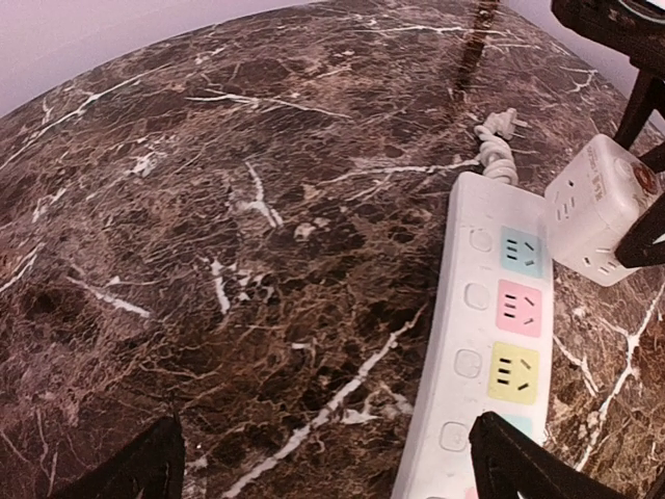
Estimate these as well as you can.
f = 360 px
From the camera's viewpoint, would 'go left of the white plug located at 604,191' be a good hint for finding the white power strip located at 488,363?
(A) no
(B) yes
(B)
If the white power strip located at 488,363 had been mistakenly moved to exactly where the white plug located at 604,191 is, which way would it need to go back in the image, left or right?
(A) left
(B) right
(A)
